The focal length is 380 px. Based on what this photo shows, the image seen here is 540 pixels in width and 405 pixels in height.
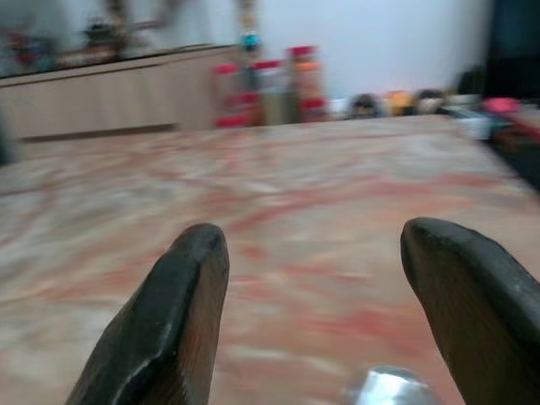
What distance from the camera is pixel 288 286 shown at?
29.2 cm

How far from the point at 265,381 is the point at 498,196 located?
316 mm

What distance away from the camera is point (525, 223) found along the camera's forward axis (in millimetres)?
332

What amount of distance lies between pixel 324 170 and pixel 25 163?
0.708m

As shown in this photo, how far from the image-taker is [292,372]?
21.4 centimetres

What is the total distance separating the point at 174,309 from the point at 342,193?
1.307ft

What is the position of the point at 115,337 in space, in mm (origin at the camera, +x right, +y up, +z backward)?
(-25, -22, -60)

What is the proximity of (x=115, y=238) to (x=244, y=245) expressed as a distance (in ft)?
0.501

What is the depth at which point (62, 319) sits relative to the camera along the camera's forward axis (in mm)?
291

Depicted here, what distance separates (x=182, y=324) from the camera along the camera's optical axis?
6.0 cm

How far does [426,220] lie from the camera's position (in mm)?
95

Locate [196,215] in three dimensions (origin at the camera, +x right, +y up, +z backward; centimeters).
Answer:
(-8.4, -1.6, -43.8)

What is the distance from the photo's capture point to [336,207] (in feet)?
1.355

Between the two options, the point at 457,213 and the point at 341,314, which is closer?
the point at 341,314

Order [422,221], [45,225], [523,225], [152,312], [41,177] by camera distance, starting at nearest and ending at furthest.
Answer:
1. [152,312]
2. [422,221]
3. [523,225]
4. [45,225]
5. [41,177]

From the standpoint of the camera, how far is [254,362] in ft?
0.740

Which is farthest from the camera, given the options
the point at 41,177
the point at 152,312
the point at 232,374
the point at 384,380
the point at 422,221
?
the point at 41,177

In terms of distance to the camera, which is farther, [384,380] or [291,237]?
[291,237]

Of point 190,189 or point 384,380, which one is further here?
point 190,189

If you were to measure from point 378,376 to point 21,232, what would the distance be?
45.7cm

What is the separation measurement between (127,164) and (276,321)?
0.623 m

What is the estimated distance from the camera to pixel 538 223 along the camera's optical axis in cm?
33.0

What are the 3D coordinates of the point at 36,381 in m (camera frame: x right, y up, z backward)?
(-0.145, -0.111, -0.235)
